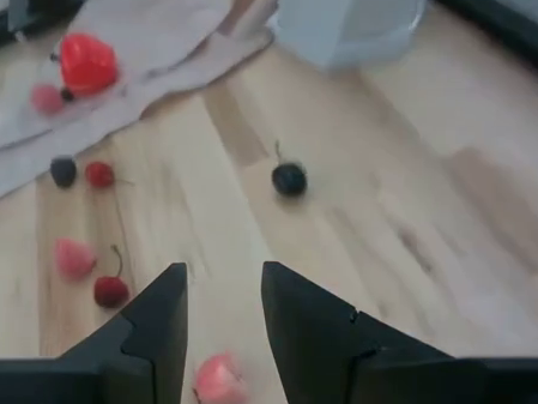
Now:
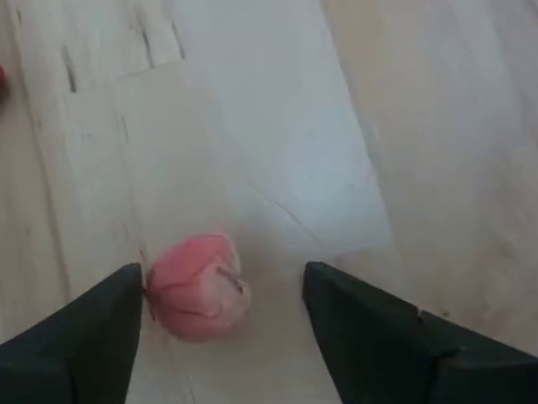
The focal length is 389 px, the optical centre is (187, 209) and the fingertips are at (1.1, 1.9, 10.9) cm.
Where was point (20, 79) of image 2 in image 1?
[134, 290]
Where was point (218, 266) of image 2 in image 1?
[225, 367]
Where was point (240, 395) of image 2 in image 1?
out of view
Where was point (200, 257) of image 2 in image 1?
[216, 361]
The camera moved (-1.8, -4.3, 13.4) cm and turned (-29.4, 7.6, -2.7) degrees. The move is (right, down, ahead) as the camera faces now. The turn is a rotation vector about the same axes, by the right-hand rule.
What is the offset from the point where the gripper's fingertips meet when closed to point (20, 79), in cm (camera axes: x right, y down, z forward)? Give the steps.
In image 1: (134, 290)
Lens distortion: small
With the camera's turn undone = (134, 290) rotated by (29.4, -7.6, 2.7) degrees = (78, 80)
Parallax in x = 78 − 20 = 58 px
Pixels from centre = 78 − 187 = -109 px
Depth = (focal length × move right − pixels from centre × move ahead) ÷ parallax = (389 × (-1.8) − (-109) × 13.4) ÷ 58 = (-700.2 − (-1460.6)) ÷ 58 = 760.4 ÷ 58 = 13.1 cm
Right of the camera = (x − centre x) × depth ÷ focal length = (20 − 187) × 13.1 ÷ 389 = -5.6 cm
Down from the camera = (y − centre y) × depth ÷ focal length = (79 − 209) × 13.1 ÷ 389 = -4.4 cm
From the fingertips = (right, down, depth) − fingertips = (-5.6, -4.4, 13.1) − (1.1, 1.9, 10.9) = (-6.7, -6.3, 2.2) cm
Between the fingers? no
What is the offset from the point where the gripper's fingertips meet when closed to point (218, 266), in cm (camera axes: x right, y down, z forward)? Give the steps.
In image 1: (225, 367)
Lens distortion: small
With the camera's turn undone = (225, 367) rotated by (29.4, -7.6, 2.7) degrees = (169, 159)
Parallax in y = 159 − 266 = -107 px
Pixels from centre = 159 − 209 = -50 px
Depth = (focal length × move down − pixels from centre × move ahead) ÷ parallax = (389 × (-4.3) − (-50) × 13.4) ÷ (-107) = (-1672.7 − (-670)) ÷ (-107) = -1002.7 ÷ (-107) = 9.4 cm
Right of the camera = (x − centre x) × depth ÷ focal length = (218 − 187) × 9.4 ÷ 389 = 0.7 cm
Down from the camera = (y − centre y) × depth ÷ focal length = (266 − 209) × 9.4 ÷ 389 = 1.4 cm
From the fingertips = (right, down, depth) − fingertips = (0.7, 1.4, 9.4) − (1.1, 1.9, 10.9) = (-0.4, -0.5, -1.5) cm
Between the fingers? yes
